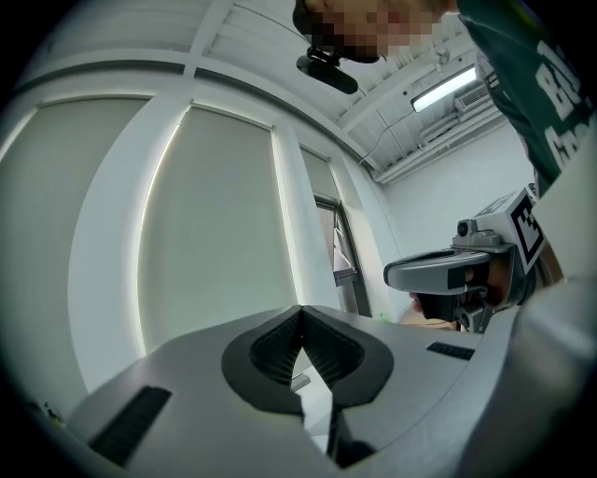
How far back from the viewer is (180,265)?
456 millimetres

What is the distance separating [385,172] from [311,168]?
1.61 meters

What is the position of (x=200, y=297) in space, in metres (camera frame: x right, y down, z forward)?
(-0.388, 0.231, 0.463)

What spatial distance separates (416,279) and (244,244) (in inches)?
26.27

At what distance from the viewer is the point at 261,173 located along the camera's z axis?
0.88m

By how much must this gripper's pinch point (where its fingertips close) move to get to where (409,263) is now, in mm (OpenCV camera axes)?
(97, -29, 3)

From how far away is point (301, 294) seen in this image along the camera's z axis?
0.73 meters

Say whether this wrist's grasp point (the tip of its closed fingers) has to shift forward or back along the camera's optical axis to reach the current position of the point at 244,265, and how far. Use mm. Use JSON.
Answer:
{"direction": "forward", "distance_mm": 512}

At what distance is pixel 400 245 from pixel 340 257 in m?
1.23

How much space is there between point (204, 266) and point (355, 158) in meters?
2.37

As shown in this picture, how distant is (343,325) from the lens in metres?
0.07

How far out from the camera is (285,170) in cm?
91.9

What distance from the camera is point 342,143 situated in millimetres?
1682

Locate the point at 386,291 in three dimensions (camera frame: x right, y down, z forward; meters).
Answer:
(0.792, 0.482, 1.112)

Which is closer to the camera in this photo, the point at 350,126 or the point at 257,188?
the point at 257,188

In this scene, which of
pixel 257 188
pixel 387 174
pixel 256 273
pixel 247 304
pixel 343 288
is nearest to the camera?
pixel 247 304

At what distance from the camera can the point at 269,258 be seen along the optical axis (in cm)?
71.0

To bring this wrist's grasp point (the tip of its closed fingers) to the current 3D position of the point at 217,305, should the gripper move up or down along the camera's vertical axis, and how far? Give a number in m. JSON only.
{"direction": "down", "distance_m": 0.218}

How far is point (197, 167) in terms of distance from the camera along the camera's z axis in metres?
0.61

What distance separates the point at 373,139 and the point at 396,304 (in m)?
2.21

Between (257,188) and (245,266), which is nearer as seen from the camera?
(245,266)

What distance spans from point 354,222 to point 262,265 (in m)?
1.09

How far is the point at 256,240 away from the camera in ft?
2.29

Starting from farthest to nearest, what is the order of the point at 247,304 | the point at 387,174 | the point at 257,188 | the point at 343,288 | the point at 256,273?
the point at 387,174
the point at 343,288
the point at 257,188
the point at 256,273
the point at 247,304

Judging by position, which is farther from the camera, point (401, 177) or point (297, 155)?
point (401, 177)

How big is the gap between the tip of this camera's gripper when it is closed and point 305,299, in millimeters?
655

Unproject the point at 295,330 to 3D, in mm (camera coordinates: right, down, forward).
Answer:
(-3, 65, 90)
